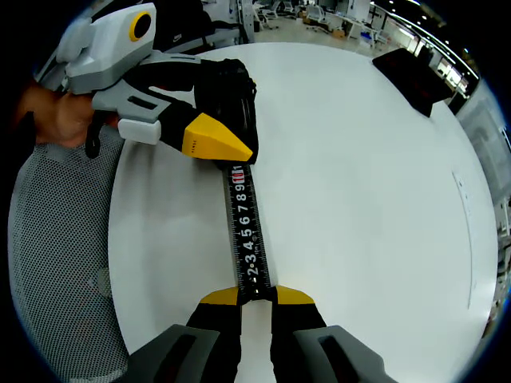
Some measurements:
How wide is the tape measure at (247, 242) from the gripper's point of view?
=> The breadth of the tape measure at (247, 242) is about 2.2cm.
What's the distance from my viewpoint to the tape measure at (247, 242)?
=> The scene depth at the tape measure at (247, 242) is 11.6cm.
